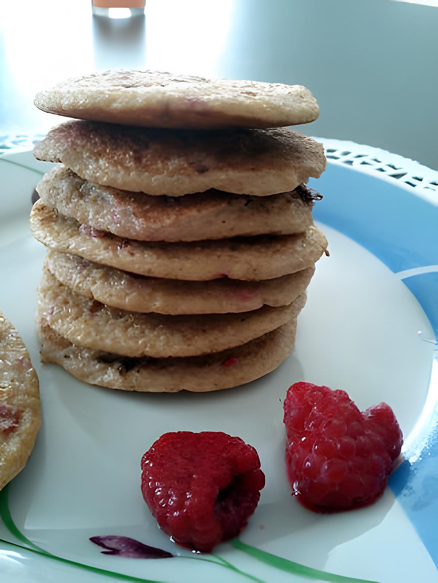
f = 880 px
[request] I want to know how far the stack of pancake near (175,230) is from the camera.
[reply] 182 mm.
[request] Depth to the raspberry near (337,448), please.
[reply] 171 mm.
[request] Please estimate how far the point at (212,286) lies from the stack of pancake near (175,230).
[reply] 18 mm.
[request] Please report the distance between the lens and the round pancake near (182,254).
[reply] 186 mm.
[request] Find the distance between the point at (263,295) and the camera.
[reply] 195 mm.
